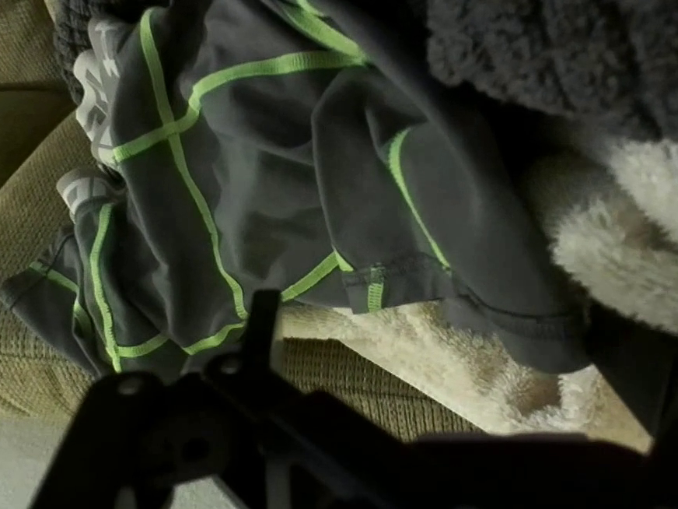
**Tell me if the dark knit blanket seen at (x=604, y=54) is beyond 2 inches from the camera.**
Yep

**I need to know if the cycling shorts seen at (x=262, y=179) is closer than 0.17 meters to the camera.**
Nope

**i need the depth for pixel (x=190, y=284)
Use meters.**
Roughly 0.312 meters from the viewpoint.

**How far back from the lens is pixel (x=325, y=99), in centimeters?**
Somewhere near 20.8 centimeters.

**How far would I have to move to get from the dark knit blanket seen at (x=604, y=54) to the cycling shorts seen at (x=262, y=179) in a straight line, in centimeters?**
Approximately 16.6 centimeters.

